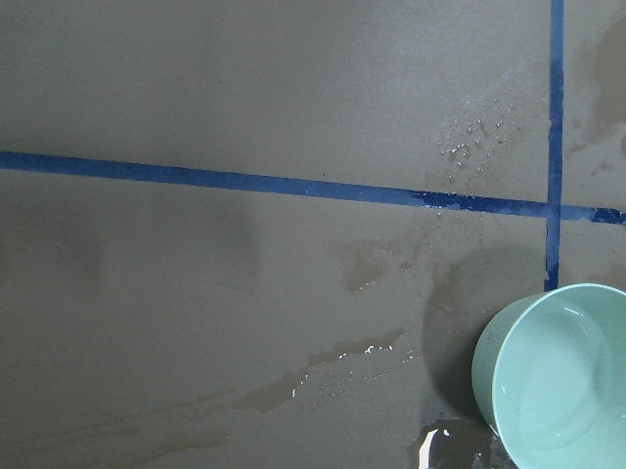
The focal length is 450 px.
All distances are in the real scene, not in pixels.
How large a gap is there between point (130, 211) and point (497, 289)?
23.2 cm

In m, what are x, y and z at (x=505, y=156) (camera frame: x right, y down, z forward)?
(0.127, -0.053, 0.301)

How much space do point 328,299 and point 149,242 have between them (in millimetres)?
110

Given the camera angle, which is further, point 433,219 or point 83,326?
point 433,219

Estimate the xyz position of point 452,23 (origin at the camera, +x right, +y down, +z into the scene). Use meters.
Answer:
(0.091, -0.140, 0.298)

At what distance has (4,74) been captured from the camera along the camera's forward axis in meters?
0.250

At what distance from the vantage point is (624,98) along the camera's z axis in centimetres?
31.9

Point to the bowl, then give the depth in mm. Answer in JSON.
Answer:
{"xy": [558, 382], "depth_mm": 293}

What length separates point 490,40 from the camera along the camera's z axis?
302 mm

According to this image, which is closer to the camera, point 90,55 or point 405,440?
point 90,55

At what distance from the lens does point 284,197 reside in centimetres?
27.5

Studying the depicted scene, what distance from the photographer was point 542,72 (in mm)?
308

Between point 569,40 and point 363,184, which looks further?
point 569,40

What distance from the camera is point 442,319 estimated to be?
0.290m

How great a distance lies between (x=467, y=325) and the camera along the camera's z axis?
11.51 inches

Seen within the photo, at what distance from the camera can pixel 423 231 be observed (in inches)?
11.39

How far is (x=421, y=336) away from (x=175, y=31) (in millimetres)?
237

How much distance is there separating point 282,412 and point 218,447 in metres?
0.041
